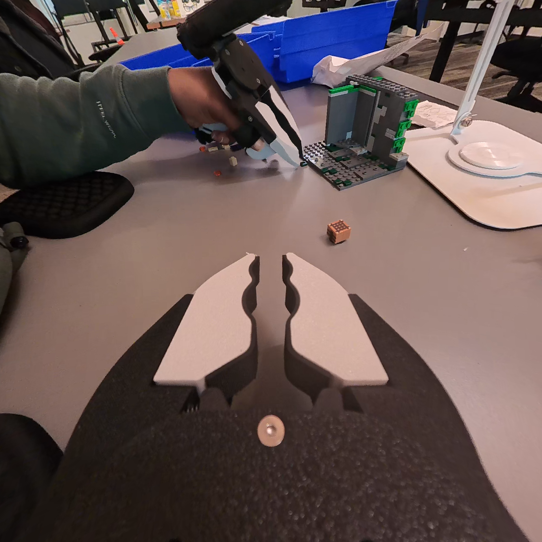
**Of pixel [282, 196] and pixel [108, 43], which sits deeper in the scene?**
pixel [108, 43]

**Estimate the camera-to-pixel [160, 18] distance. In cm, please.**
about 215.8 centimeters

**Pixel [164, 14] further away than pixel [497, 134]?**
yes

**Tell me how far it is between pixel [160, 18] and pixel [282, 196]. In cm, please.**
about 315.5 centimeters

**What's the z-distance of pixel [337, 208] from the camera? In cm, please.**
about 25.9 centimeters

